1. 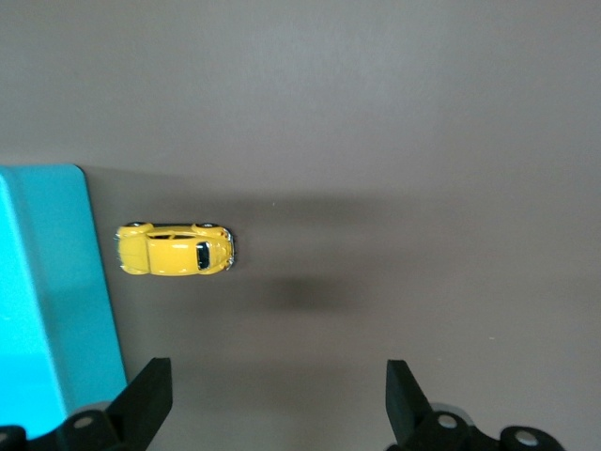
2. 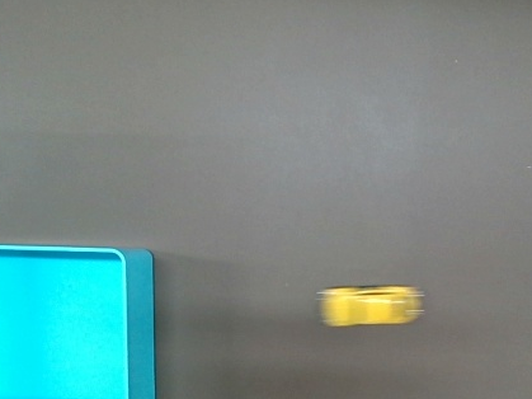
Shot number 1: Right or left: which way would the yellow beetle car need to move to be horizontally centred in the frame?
Right.
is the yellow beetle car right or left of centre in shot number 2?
Right.
